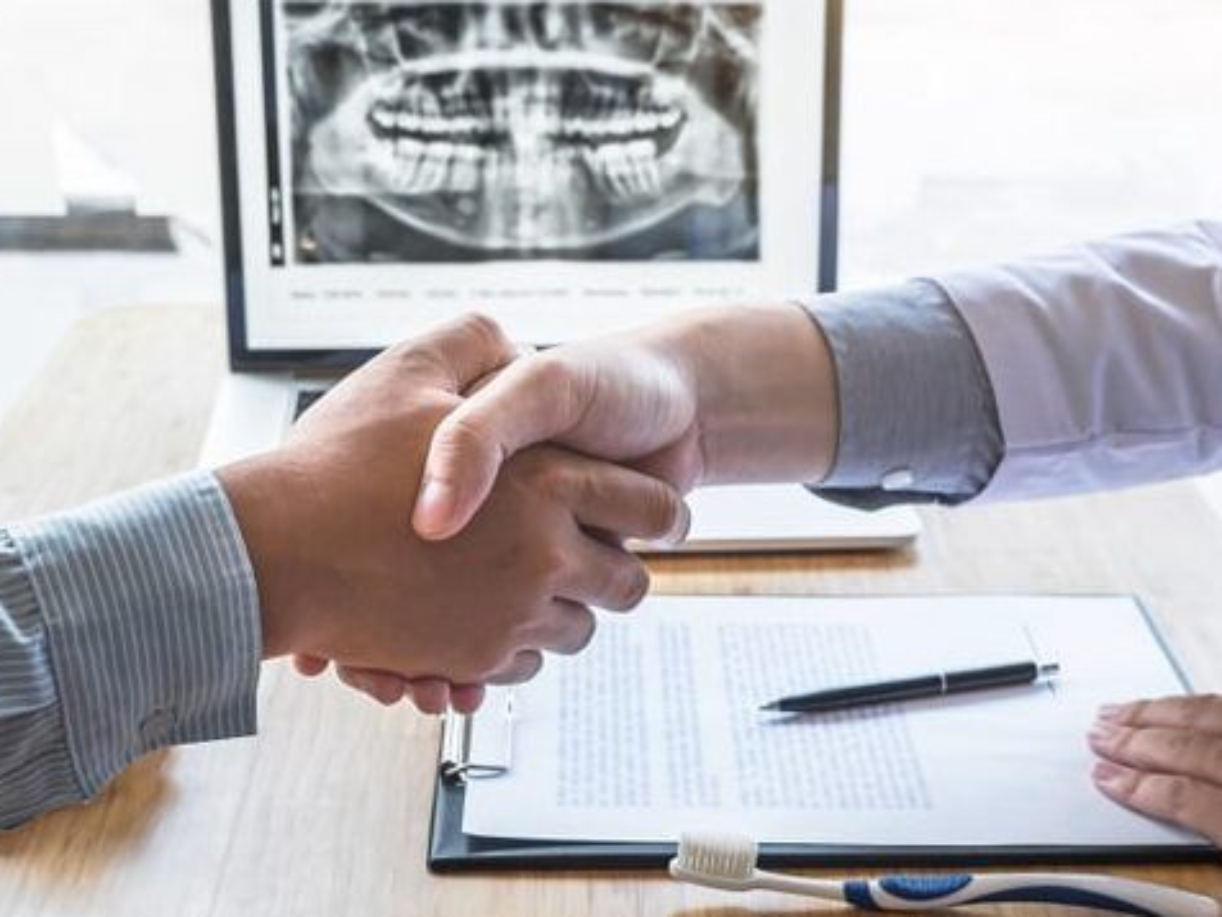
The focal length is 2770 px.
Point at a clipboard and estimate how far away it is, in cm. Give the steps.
Pixel: (499, 856)
Edges: (430, 818), (1215, 848)
Size in the image = √((1215 − 430)² + (848 − 818)²) = 786 px
Physical size ≈ 29.7 cm
Distance from the camera = focal length × physical size / size in the image = 2770 × 29.7 / 786 = 104.7 cm
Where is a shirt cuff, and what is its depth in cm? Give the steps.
Pixel: (147, 620)
Edges: (142, 489), (152, 751)
Size in the image = √((152 − 142)² + (751 − 489)²) = 262 px
Physical size ≈ 9.2 cm
Distance from the camera = focal length × physical size / size in the image = 2770 × 9.2 / 262 = 97.3 cm
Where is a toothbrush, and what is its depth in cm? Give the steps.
Pixel: (938, 890)
Edges: (671, 864), (1220, 910)
Size in the image = √((1220 − 671)² + (910 − 864)²) = 551 px
Physical size ≈ 19.7 cm
Distance from the camera = focal length × physical size / size in the image = 2770 × 19.7 / 551 = 99.0 cm
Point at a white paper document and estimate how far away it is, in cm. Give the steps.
Pixel: (833, 766)
Edges: (478, 735), (1182, 689)
Size in the image = √((1182 − 478)² + (735 − 689)²) = 706 px
Physical size ≈ 27.7 cm
Distance from the camera = focal length × physical size / size in the image = 2770 × 27.7 / 706 = 108.7 cm
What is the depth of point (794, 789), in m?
1.052
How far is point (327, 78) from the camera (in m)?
1.383
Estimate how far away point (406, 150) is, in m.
1.398
